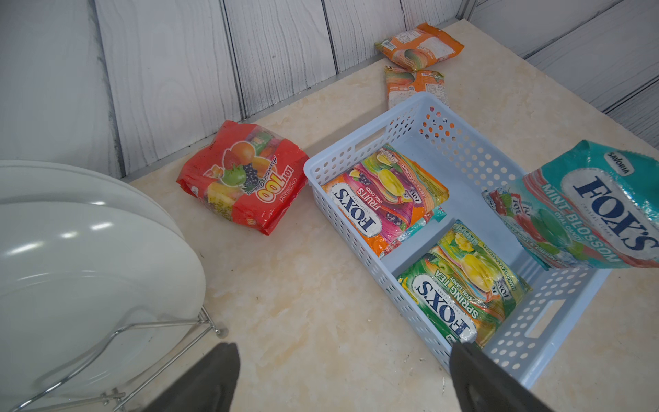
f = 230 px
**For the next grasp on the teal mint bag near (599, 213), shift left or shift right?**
In this image, the teal mint bag near (599, 213) sits on the gripper's right.

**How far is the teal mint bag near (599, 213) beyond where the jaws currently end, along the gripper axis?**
The along-axis distance from the fingertips to the teal mint bag near (599, 213) works out to 119 millimeters.

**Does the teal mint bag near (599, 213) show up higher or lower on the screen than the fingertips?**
The teal mint bag near (599, 213) is higher in the 2D image.

